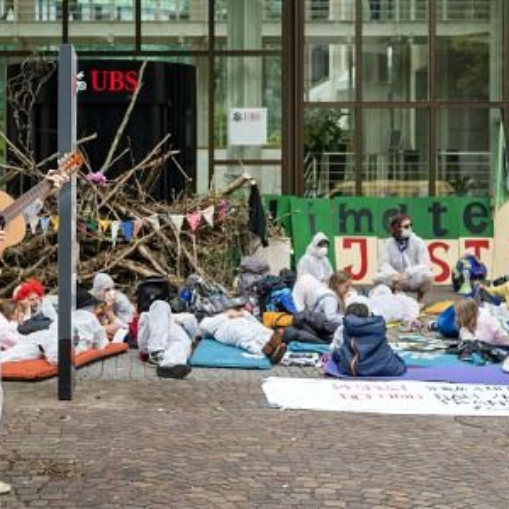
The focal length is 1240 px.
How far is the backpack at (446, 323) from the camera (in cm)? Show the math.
Edges: (450, 305), (450, 338)
True span: about 34.0 cm
Span in the image = 338 - 305 = 33 px
Distance = focal length * true span / span in the image = 1240 * 34.0 / 33 = 1277.6 cm
